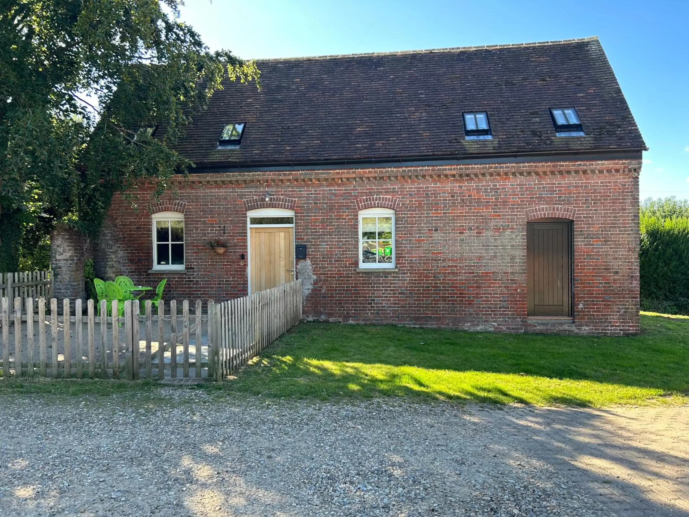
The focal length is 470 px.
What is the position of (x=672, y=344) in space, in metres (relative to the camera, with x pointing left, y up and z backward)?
(-6.82, -1.79, -9.77)

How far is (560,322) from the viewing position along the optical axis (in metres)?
11.1

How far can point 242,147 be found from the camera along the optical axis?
1237 cm

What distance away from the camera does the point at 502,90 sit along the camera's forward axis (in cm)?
1289

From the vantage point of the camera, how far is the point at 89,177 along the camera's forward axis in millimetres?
10352

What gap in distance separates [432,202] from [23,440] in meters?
9.26

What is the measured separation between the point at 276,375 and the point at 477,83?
34.2 ft

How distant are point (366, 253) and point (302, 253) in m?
1.61

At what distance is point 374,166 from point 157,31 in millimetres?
5577

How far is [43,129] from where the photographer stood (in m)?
8.58

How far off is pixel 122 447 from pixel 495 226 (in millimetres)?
9311

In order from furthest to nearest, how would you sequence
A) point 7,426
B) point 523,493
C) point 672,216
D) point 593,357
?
point 672,216, point 593,357, point 7,426, point 523,493

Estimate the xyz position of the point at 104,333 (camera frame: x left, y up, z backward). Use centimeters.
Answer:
(335, -104, -654)

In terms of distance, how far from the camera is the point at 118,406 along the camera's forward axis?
5.45m

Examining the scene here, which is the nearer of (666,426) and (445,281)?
(666,426)

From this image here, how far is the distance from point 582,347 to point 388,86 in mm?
8786

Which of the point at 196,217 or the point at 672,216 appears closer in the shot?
the point at 196,217

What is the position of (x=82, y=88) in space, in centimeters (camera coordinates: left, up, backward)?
(559, 362, -1002)

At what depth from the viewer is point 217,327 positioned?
6348 millimetres

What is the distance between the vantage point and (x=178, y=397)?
577 centimetres

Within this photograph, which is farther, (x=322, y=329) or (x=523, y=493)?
(x=322, y=329)

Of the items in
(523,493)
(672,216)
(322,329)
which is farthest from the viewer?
(672,216)

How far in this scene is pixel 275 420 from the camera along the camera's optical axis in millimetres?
5047
